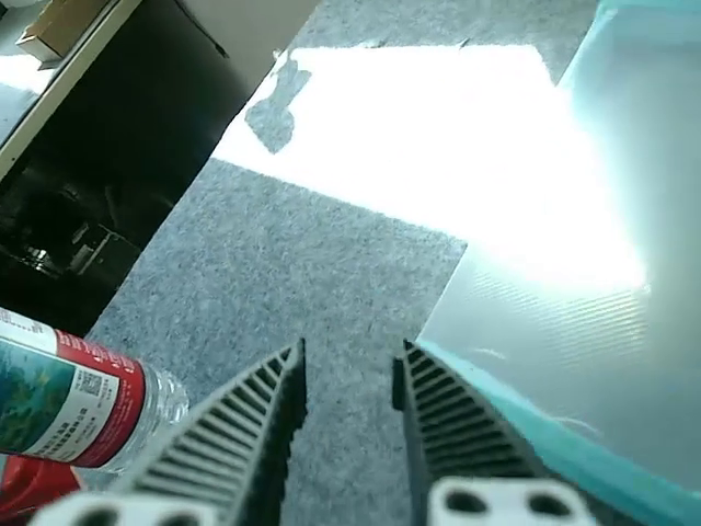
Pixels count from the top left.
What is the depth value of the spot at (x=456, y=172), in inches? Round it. Roughly 10 inches.
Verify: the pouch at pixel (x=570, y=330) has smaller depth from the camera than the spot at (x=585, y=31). Yes.
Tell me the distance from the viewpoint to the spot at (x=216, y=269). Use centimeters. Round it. Roughly 31 centimeters.
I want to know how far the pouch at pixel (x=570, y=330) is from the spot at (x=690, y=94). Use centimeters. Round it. Roughly 11 centimeters.
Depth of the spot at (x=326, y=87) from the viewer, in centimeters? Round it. Roughly 33 centimeters.
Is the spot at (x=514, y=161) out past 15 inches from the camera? No.
